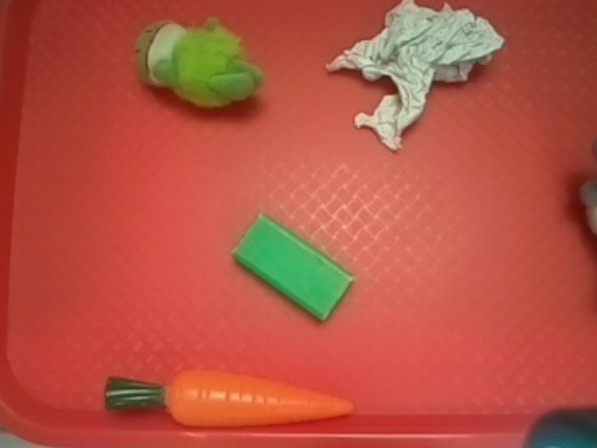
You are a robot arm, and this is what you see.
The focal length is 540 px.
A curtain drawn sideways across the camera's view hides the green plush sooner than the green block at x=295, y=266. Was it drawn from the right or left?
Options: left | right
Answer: left
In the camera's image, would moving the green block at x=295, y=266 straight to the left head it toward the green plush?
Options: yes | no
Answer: yes
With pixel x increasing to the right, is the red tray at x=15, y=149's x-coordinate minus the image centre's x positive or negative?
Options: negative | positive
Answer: negative
